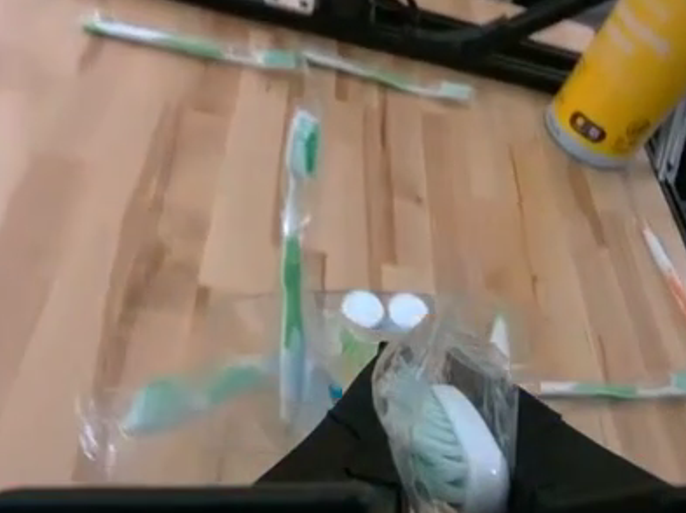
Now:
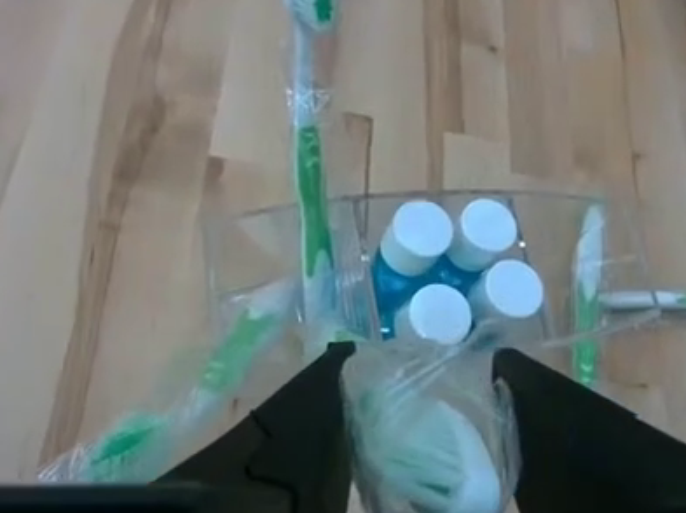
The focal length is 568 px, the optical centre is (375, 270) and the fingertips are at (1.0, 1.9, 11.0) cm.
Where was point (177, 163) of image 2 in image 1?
[173, 290]
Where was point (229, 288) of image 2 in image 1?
[221, 359]
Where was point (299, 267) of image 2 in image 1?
[278, 340]
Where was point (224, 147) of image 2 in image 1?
[210, 277]
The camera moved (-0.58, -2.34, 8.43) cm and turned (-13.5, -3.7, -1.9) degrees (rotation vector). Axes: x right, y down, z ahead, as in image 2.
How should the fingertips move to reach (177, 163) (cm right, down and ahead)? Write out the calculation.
Match in image 1: (173, 290)
Lens distortion: small
Corrected for the turn = (173, 290) rotated by (13.5, 3.7, 1.9) degrees = (212, 149)
Shift in x = 212 - 177 = 35 px
Pixels from centre = 212 - 375 = -163 px
Depth = (focal length * move right - pixels from centre * move ahead) / shift = (568 * (-0.58) - (-163) * 8.43) / 35 = (-329.44 - (-1374.09)) / 35 = 1044.65 / 35 = 29.8 cm
Right of the camera = (x - centre x) * depth / focal length = (177 - 375) * 29.8 / 568 = -10.4 cm
Down from the camera = (y - centre y) * depth / focal length = (163 - 270) * 29.8 / 568 = -5.6 cm
Offset = (right, down, depth) - fingertips = (-10.4, -5.6, 29.8) - (1.0, 1.9, 11.0) = (-11.4, -7.5, 18.8) cm
Between the fingers? no
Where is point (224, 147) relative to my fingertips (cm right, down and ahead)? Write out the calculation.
Match in image 1: (210, 277)
Lens distortion: small
Corrected for the turn = (210, 277) rotated by (13.5, 3.7, 1.9) degrees = (248, 137)
Shift in x = 248 - 224 = 24 px
Pixels from centre = 248 - 375 = -127 px
Depth = (focal length * move right - pixels from centre * move ahead) / shift = (568 * (-0.58) - (-127) * 8.43) / 24 = (-329.44 - (-1070.61)) / 24 = 741.17 / 24 = 30.9 cm
Right of the camera = (x - centre x) * depth / focal length = (224 - 375) * 30.9 / 568 = -8.2 cm
Down from the camera = (y - centre y) * depth / focal length = (147 - 270) * 30.9 / 568 = -6.7 cm
Offset = (right, down, depth) - fingertips = (-8.2, -6.7, 30.9) - (1.0, 1.9, 11.0) = (-9.2, -8.6, 19.9) cm
Between the fingers? no
